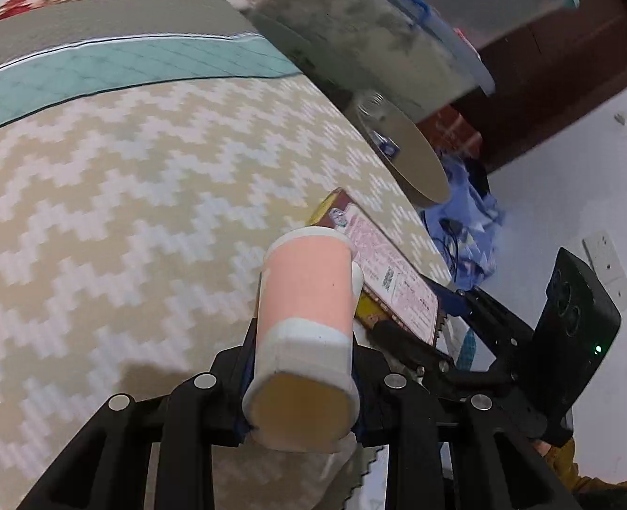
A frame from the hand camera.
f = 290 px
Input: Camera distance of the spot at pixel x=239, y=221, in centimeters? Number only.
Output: 15.9
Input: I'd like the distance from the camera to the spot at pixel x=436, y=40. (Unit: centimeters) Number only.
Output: 33.8
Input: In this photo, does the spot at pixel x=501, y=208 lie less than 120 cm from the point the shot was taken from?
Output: Yes
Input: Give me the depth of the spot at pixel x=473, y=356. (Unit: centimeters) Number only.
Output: 26.5
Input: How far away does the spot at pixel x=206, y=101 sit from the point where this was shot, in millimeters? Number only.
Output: 186
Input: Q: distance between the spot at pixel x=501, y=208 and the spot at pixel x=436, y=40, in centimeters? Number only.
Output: 79.1
